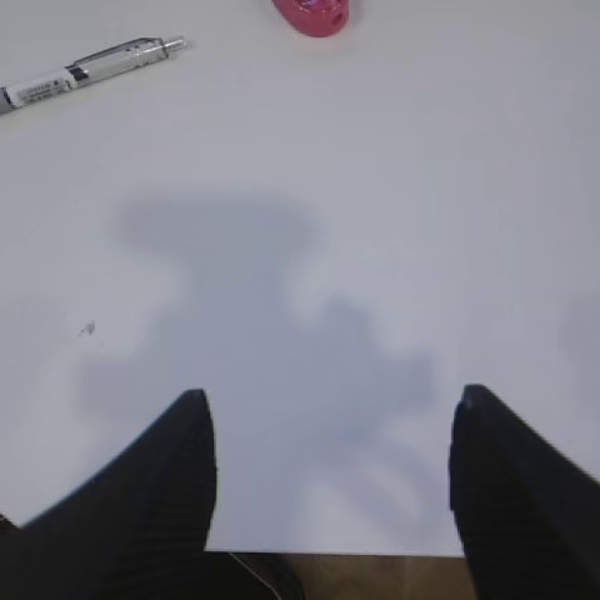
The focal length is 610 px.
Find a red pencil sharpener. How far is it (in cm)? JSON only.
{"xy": [316, 18], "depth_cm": 32.8}
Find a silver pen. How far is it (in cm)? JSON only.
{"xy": [114, 61], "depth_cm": 32.5}
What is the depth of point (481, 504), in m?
0.10
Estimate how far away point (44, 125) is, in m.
0.32
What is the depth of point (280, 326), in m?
0.30
